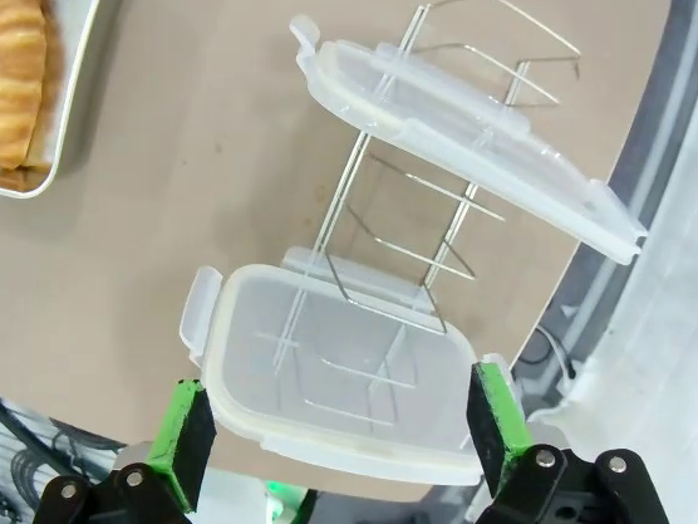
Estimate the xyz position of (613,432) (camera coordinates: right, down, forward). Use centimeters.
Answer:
(86.1, 54.5, 124.1)

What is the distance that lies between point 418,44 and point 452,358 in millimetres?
226

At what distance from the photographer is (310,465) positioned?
415 millimetres

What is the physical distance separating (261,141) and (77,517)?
27.2cm

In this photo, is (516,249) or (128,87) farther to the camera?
(516,249)

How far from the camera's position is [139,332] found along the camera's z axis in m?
0.35

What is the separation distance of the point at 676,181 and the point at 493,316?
136.0cm

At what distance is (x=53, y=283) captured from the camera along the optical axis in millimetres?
321

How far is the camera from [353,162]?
1.053ft

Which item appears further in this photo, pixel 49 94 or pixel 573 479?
pixel 49 94

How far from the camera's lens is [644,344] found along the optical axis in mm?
1243

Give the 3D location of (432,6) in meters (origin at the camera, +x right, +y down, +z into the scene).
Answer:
(0.059, -0.181, 0.286)

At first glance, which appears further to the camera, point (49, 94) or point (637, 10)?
point (637, 10)

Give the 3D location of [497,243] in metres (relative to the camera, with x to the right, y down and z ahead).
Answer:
(0.120, -0.016, 0.357)

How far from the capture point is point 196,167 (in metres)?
0.31

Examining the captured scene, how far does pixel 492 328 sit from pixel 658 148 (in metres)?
1.40

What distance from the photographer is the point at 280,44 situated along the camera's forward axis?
28.6cm

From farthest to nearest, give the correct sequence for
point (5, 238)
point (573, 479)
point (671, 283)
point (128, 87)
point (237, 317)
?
1. point (671, 283)
2. point (5, 238)
3. point (128, 87)
4. point (237, 317)
5. point (573, 479)

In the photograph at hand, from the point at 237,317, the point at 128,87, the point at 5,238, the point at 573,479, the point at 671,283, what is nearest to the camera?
the point at 573,479

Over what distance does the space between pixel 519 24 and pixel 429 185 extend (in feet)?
0.47

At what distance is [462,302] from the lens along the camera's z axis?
0.37 meters

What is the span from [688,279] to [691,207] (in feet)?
0.79

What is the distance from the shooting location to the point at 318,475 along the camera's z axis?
0.42 meters
